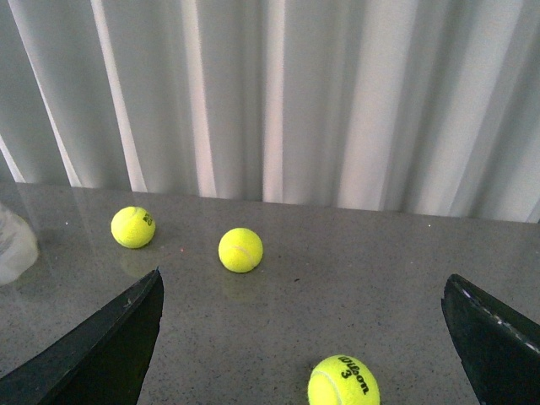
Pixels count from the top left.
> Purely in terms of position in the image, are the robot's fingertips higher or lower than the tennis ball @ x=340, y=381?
higher
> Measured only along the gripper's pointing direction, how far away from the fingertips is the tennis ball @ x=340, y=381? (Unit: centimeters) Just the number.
10.6
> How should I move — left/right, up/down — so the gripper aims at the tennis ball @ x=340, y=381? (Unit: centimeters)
right 5.5 / down 21.8
